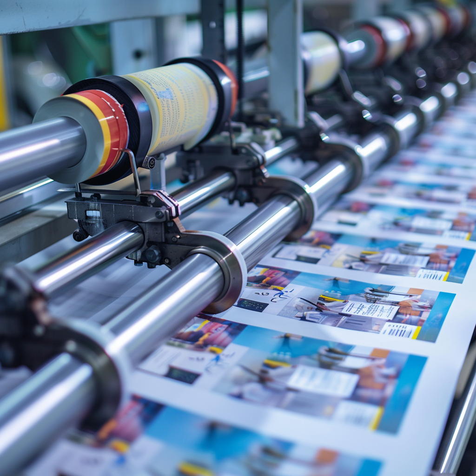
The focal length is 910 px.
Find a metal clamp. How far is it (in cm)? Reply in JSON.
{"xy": [202, 245], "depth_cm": 89.1}
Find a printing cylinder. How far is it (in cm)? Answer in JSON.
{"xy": [142, 115], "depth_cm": 88.2}
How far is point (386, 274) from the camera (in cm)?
102.3
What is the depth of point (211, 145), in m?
1.14
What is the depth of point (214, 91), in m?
1.04
